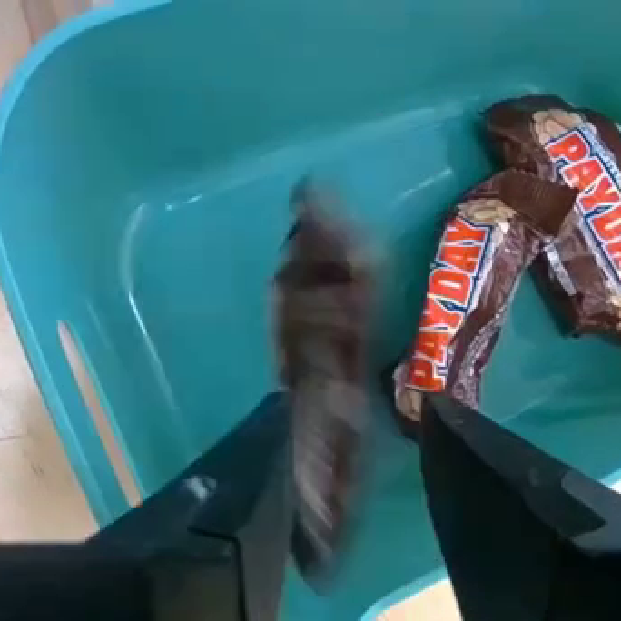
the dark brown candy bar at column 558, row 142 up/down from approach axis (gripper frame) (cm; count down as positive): -4.3
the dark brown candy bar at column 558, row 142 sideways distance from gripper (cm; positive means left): -6.9
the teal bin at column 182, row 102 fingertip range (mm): 92
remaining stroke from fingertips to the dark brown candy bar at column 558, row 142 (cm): 10.6
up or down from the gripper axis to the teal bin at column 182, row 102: up
